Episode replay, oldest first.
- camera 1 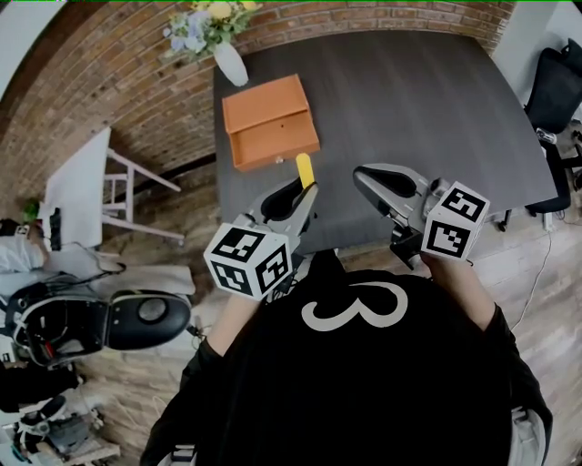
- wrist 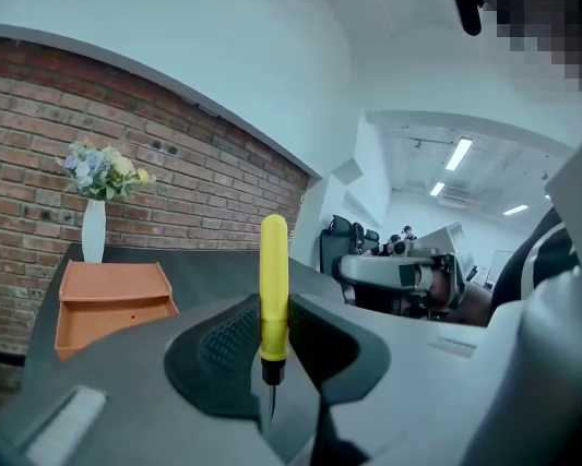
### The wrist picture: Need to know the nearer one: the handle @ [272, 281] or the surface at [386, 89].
The handle @ [272, 281] is closer to the camera.

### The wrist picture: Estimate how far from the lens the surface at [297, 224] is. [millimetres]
Roughly 1434 millimetres from the viewpoint.

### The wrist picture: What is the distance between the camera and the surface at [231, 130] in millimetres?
Roughly 701 millimetres.

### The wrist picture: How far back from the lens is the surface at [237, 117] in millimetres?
I'd say 595 millimetres.

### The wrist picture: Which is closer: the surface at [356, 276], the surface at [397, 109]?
The surface at [356, 276] is nearer the lens.

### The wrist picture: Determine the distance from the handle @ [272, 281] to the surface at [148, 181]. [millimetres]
It comes to 545 millimetres.

